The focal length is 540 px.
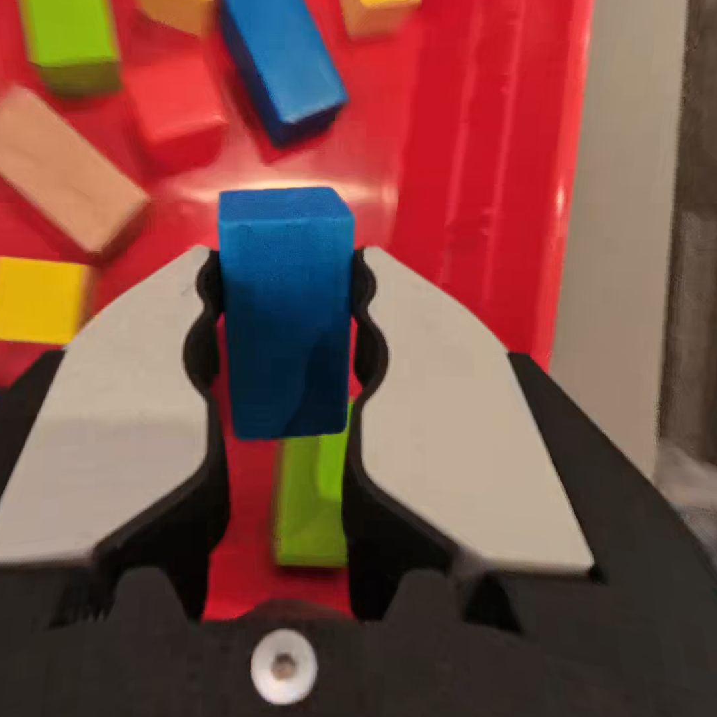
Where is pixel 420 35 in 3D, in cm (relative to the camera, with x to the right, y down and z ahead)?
(2.8, -15.1, 23.8)

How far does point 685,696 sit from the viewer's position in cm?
6.0

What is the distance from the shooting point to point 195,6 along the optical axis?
0.622 feet

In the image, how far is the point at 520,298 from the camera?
0.158 metres

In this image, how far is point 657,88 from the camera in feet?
0.913

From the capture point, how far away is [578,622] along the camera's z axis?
64 mm

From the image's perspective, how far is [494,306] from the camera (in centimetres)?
16.8

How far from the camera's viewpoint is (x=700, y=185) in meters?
1.123

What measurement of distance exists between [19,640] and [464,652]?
0.144 feet

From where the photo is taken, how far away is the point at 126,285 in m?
0.211

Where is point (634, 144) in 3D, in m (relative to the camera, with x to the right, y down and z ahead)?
(0.135, -0.109, 0.276)

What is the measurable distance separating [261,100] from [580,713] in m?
0.211

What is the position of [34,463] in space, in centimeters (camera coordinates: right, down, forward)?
(-4.4, 1.4, 7.0)

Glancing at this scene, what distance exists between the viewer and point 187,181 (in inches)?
8.47

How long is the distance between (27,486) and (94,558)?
15 millimetres
